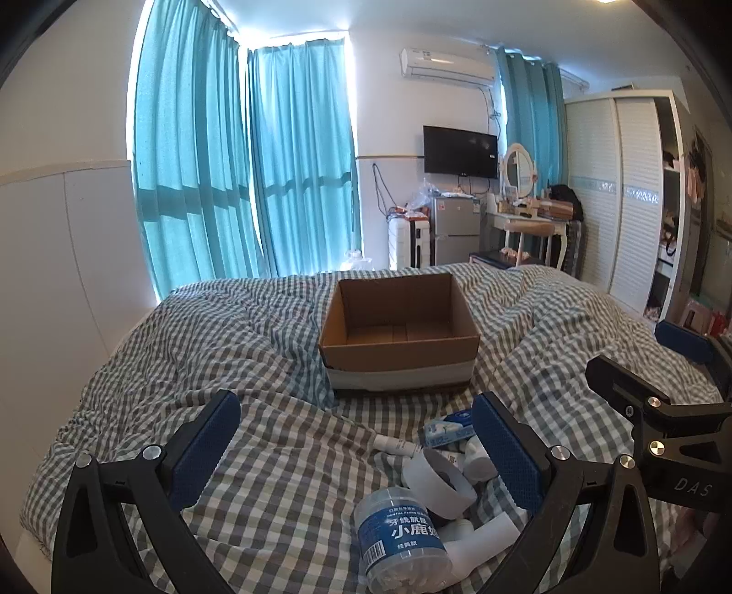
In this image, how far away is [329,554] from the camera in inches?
6.06

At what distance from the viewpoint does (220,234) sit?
1.595 meters

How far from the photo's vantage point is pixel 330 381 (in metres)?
0.415

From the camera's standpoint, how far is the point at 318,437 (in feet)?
1.004

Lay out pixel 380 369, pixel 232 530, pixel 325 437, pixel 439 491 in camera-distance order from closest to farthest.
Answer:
pixel 232 530, pixel 439 491, pixel 325 437, pixel 380 369

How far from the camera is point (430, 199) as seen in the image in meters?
2.028

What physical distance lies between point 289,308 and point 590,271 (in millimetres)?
2917

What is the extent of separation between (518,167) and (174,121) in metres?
2.735

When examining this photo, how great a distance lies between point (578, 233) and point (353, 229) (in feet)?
7.295

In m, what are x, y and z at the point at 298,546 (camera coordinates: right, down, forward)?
(-0.042, 0.174, 0.153)

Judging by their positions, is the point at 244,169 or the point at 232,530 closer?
the point at 232,530

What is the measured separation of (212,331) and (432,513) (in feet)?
1.535

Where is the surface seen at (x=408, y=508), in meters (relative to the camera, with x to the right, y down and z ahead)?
(0.042, 0.152, 0.178)

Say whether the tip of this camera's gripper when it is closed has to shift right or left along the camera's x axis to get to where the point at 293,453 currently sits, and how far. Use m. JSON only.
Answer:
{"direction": "left", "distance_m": 0.063}

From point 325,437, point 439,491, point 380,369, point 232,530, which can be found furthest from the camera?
point 380,369

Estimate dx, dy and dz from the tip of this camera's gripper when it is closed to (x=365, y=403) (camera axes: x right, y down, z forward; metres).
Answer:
(0.016, 0.098, 0.270)

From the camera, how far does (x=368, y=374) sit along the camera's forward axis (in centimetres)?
38.7

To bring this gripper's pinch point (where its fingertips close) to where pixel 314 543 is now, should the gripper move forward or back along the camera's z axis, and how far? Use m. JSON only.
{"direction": "forward", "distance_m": 0.030}

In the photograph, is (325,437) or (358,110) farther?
(358,110)

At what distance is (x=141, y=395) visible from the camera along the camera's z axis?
0.382 m

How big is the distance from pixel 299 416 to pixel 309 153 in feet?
7.906

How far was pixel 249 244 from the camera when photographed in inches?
86.24

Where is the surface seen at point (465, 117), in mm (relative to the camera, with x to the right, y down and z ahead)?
(1001, -1769, 1944)

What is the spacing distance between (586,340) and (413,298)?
13.06 inches

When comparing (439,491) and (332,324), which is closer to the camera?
(439,491)

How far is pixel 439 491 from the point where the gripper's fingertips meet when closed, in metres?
0.168

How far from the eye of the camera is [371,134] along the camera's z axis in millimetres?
2059
